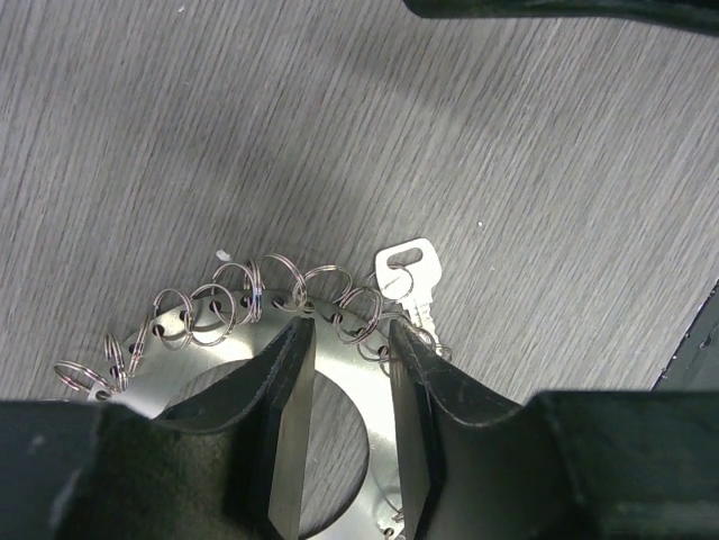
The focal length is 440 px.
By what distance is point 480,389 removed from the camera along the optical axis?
0.084 m

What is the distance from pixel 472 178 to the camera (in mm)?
163

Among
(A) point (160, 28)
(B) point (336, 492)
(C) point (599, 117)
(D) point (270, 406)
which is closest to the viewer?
(D) point (270, 406)

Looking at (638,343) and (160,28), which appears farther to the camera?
(638,343)

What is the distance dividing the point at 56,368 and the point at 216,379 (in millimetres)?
57

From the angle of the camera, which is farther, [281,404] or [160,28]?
[160,28]

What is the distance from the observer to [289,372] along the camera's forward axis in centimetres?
9.6

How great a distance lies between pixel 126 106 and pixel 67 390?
0.107 metres

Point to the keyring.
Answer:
(231, 322)

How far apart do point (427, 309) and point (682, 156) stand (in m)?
0.116

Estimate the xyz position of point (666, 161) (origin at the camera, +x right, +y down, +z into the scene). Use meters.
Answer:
(0.120, -0.043, 0.170)

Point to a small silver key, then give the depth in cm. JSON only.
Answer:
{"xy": [408, 273], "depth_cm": 16.8}

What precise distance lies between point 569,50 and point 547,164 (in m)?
0.041

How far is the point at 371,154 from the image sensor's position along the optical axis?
0.158m

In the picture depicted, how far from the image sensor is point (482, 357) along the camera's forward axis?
180 millimetres

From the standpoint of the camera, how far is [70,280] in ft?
0.511

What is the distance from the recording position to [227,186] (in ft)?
0.507

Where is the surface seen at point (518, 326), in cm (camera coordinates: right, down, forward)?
(6.4, 2.2, 17.8)

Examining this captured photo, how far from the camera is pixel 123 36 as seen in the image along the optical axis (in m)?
0.141
